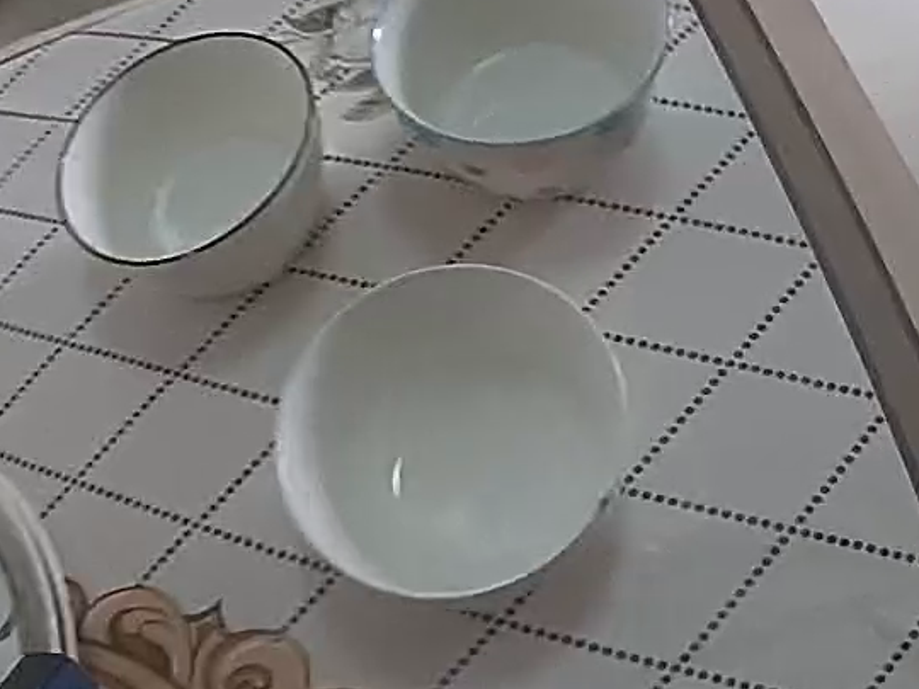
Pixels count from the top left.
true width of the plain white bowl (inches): 4.9
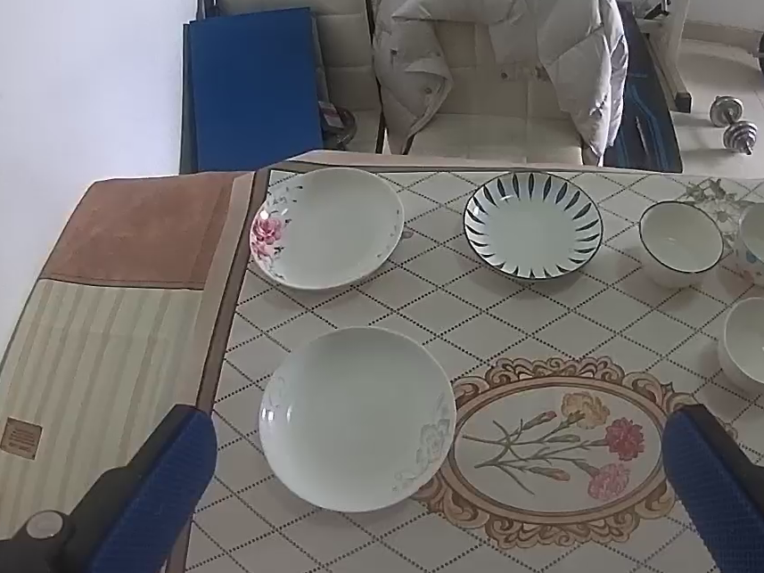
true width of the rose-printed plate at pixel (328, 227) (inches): 8.3
